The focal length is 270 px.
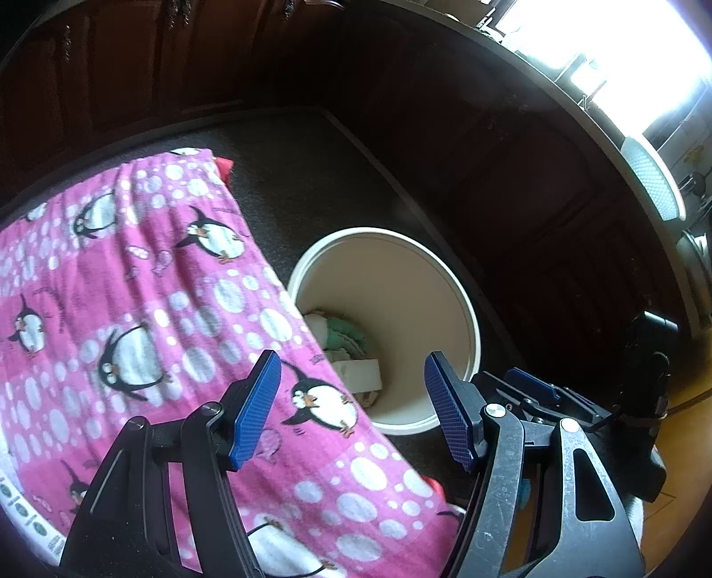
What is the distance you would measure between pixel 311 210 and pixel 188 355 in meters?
0.871

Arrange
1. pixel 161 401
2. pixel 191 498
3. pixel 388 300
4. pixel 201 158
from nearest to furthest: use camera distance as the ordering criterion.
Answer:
pixel 191 498
pixel 161 401
pixel 201 158
pixel 388 300

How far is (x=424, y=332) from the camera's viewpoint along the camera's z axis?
18.05 inches

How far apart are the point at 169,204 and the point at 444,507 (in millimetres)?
298

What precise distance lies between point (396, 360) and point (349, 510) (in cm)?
40.6

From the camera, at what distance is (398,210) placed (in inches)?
43.75

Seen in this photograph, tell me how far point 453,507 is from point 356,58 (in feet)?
4.729

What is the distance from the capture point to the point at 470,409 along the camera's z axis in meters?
0.074

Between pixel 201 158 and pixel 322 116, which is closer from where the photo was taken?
pixel 201 158

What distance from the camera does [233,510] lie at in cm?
4.2

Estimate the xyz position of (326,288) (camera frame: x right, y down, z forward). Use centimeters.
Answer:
(-4.4, -0.5, 45.6)

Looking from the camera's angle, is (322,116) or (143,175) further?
(322,116)

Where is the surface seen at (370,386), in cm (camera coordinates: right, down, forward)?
(3.0, 16.9, 47.1)

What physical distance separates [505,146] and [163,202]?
914mm

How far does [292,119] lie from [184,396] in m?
1.414

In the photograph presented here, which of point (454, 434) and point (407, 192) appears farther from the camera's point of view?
point (407, 192)

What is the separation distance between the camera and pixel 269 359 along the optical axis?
0.357 ft

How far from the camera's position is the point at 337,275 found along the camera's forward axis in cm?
42.9

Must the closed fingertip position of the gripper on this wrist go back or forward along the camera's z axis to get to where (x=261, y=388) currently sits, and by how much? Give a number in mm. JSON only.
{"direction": "back", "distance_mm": 38}

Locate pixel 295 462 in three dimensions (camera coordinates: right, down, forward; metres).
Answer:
(-0.032, 0.096, 0.131)

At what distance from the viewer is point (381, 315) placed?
519mm

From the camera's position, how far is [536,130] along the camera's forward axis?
1.905 ft

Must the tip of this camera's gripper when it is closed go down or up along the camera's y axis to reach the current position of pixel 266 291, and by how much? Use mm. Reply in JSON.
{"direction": "up", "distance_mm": 35}

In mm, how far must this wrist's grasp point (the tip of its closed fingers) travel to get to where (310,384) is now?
51

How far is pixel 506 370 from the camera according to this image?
926 millimetres

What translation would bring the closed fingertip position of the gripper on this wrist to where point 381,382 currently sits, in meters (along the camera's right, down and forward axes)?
(0.056, 0.142, 0.382)

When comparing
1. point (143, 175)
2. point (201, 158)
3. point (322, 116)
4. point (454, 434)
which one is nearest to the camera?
point (454, 434)
